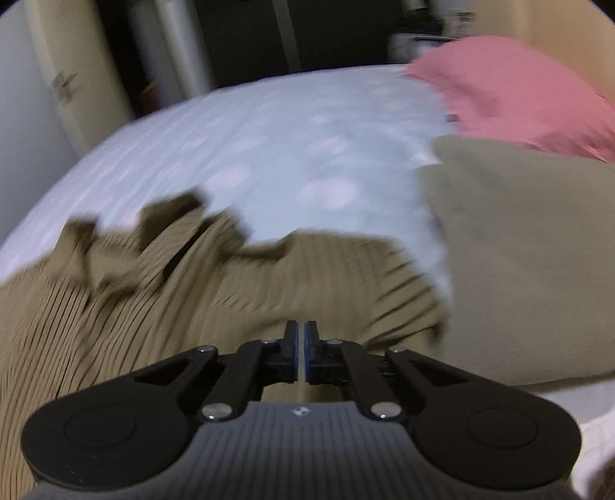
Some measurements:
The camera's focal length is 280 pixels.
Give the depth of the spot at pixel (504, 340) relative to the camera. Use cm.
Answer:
Close to 13.2 centimetres.
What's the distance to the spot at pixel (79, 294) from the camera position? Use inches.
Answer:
Approximately 11.0 inches.
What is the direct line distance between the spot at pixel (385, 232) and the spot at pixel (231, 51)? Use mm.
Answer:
I get 1981 millimetres.
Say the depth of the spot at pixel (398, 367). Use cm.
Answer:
About 7.8 centimetres from the camera.
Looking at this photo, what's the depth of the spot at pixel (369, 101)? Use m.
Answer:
I'd estimate 0.654 metres.
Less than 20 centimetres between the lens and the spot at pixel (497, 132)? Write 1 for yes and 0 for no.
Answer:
0
